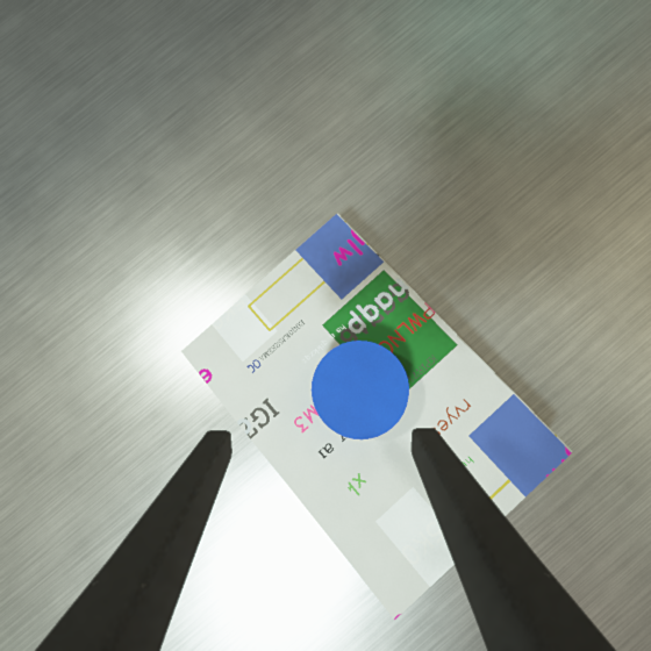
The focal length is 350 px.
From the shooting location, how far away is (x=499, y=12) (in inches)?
10.45

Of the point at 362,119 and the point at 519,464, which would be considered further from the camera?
the point at 362,119

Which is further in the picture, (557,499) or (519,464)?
(557,499)

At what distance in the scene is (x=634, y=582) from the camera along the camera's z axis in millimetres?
203

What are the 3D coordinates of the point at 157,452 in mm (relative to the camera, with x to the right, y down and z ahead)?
(-114, 86, 238)

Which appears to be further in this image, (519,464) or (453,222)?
(453,222)

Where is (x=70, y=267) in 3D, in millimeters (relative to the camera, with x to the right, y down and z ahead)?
(-192, -43, 265)

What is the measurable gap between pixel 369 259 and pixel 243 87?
18.3cm

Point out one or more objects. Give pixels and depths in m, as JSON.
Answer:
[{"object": "cylinder", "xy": [359, 390], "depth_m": 0.178}, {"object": "book", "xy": [381, 471], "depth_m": 0.194}]

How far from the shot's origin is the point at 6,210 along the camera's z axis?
27.7 cm

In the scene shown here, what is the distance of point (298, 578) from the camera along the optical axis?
0.719ft

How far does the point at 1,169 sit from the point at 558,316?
43.3cm

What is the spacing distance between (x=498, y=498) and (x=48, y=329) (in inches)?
12.47

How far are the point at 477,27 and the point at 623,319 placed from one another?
23.7 centimetres

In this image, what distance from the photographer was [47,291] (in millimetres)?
264

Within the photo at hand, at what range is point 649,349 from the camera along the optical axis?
0.22m

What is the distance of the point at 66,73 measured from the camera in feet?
0.96

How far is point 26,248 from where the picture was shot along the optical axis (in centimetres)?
27.1
